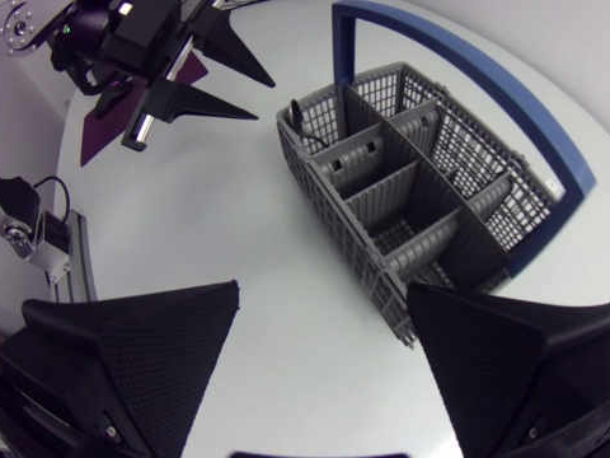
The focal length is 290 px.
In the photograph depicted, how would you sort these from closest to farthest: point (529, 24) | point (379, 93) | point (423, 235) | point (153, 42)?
point (153, 42) < point (423, 235) < point (379, 93) < point (529, 24)

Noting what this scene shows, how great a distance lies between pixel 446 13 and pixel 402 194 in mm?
609

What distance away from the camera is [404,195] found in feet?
0.795

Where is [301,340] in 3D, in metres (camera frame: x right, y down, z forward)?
(-0.004, 0.110, 0.272)

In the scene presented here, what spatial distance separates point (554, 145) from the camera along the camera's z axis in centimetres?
7.9

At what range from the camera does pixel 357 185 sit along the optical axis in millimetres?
271

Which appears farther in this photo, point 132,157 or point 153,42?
point 132,157

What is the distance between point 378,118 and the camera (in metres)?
0.226

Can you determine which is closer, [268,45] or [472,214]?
[472,214]

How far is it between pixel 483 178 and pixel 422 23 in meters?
0.169

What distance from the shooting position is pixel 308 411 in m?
0.240

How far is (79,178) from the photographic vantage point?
46.7 centimetres

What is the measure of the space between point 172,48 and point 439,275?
1.008 ft

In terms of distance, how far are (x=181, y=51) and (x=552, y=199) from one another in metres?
0.317

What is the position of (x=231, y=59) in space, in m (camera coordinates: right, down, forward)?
(-0.065, -0.144, 0.212)

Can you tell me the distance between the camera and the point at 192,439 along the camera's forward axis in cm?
23.9

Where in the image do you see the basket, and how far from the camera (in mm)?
(426, 191), 217 mm

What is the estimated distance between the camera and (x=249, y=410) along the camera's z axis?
0.815 feet
